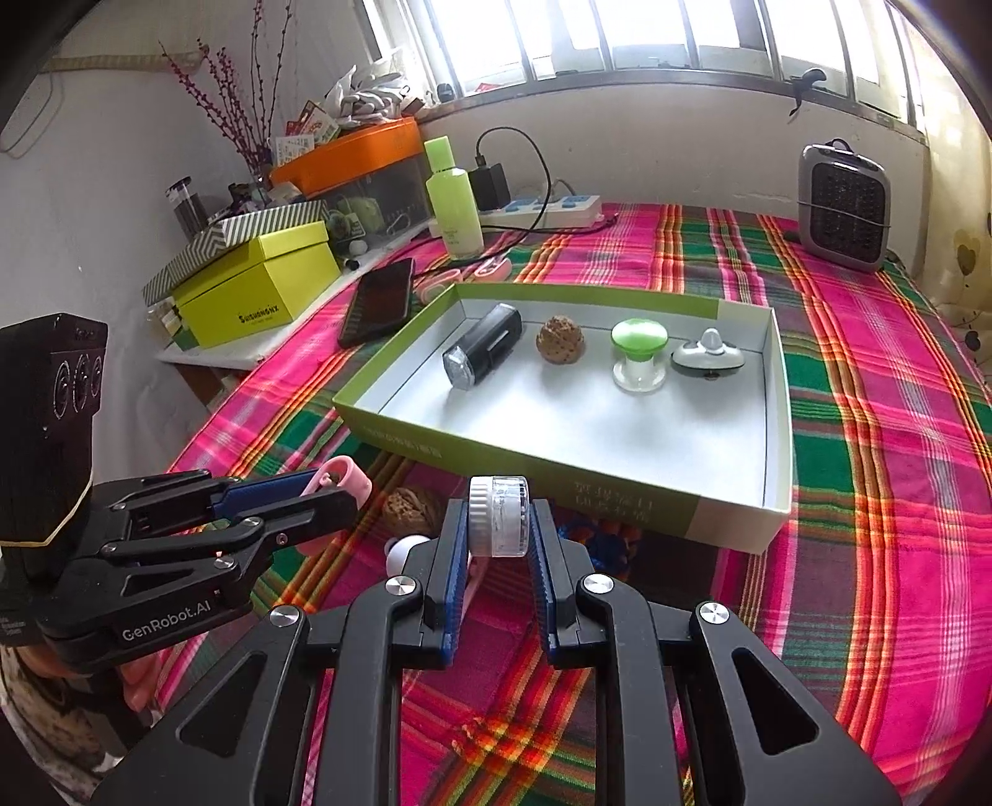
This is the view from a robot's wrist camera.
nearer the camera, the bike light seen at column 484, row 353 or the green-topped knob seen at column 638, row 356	green-topped knob
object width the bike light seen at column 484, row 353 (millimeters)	31
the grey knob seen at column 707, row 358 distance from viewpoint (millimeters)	187
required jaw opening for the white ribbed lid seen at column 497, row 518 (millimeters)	18
